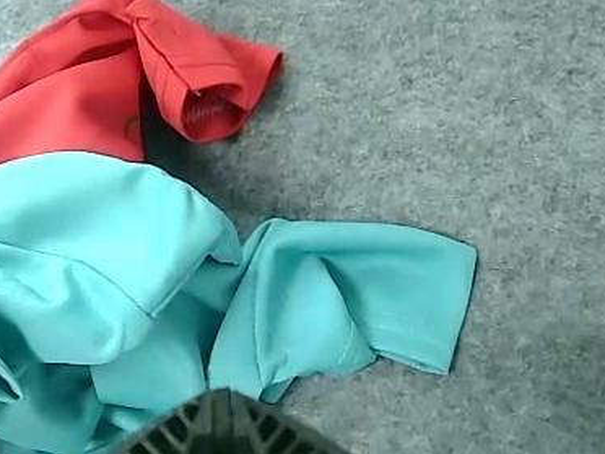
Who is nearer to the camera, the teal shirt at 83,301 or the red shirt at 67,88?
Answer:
The teal shirt
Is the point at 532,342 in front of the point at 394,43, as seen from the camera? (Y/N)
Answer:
Y
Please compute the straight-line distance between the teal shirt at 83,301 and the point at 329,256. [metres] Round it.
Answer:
Roughly 0.11 metres
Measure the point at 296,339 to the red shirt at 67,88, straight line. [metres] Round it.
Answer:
Roughly 0.13 metres
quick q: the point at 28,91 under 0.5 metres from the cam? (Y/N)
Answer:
Y
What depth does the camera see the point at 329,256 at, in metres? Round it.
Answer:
Roughly 0.30 metres
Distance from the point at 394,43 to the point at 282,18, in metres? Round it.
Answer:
Roughly 0.06 metres
